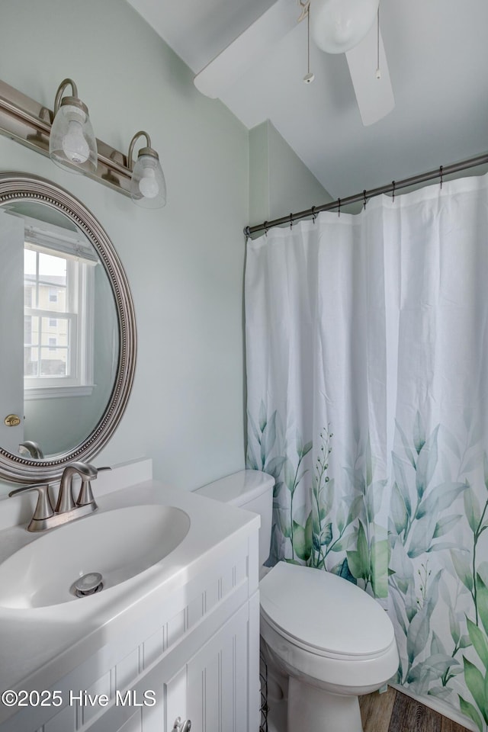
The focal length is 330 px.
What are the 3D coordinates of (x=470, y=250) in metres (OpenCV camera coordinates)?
(0.76, -0.39, 1.12)

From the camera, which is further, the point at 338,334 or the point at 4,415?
the point at 338,334

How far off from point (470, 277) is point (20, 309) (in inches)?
54.4

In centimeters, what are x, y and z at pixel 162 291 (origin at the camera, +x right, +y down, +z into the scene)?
(-30, -28, 124)

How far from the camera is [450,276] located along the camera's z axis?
1148mm

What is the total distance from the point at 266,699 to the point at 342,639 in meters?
0.51

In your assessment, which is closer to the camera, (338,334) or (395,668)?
(395,668)

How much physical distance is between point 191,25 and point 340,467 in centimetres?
178

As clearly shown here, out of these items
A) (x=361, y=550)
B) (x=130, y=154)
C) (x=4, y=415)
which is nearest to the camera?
(x=4, y=415)

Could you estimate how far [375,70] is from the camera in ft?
3.82

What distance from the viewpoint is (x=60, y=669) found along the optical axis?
459 mm

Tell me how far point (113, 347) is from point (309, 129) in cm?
154

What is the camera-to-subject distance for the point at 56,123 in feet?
2.65

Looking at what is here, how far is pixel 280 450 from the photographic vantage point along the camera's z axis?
1542mm

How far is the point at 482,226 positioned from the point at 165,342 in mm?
1157

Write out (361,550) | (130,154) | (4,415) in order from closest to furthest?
(4,415), (130,154), (361,550)

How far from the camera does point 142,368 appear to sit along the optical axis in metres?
1.16

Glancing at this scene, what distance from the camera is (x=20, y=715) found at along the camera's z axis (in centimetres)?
42

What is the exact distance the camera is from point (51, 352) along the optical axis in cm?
93

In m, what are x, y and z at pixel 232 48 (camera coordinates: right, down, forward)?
(-0.04, -1.03, 1.08)

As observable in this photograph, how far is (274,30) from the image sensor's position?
106 centimetres

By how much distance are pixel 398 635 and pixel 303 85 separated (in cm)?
230

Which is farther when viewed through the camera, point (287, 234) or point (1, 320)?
point (287, 234)
